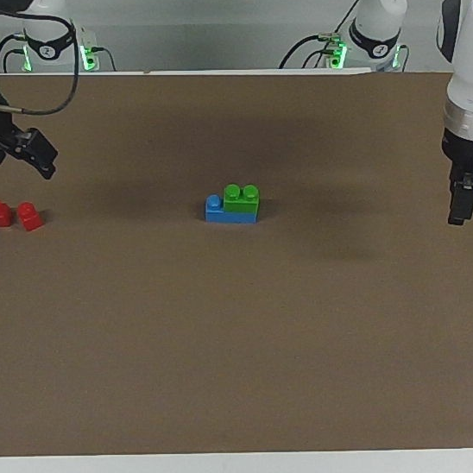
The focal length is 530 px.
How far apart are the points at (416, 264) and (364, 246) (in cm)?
9.6
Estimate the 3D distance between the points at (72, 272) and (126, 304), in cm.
11.8
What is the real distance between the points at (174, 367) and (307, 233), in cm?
34.3
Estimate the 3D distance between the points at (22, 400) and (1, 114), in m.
0.45
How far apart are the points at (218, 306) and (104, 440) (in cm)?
27.0
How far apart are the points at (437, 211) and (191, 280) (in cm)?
49.3
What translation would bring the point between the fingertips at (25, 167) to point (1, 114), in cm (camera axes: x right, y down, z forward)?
1.5, -6.6, -12.4
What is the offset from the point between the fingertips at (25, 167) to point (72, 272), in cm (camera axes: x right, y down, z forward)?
2.7, 18.4, 15.4
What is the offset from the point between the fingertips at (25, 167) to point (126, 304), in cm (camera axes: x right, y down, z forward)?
13.0, 23.3, 12.2
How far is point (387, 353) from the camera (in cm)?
87.3
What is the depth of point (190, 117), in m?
1.16
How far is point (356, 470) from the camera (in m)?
0.77
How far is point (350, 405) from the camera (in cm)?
82.4
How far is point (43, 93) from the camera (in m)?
1.20
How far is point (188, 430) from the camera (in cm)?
79.8
